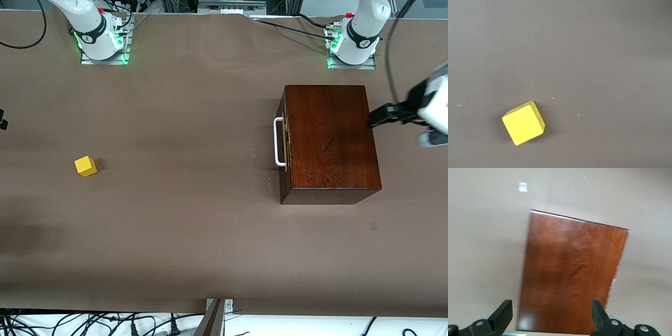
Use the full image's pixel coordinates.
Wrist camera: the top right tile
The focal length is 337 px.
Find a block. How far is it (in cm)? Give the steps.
Pixel: (523, 124)
Edges: (516, 107), (532, 139)
Apparent span = √((532 - 516)² + (139 - 107)²) = 36 px
True span ≈ 5.4 cm
Depth = focal length × true span / apparent span = 337 × 5.4 / 36 = 50.6 cm
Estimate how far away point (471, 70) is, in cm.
54.9
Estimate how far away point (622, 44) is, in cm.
53.2
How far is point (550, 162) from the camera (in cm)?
57.0
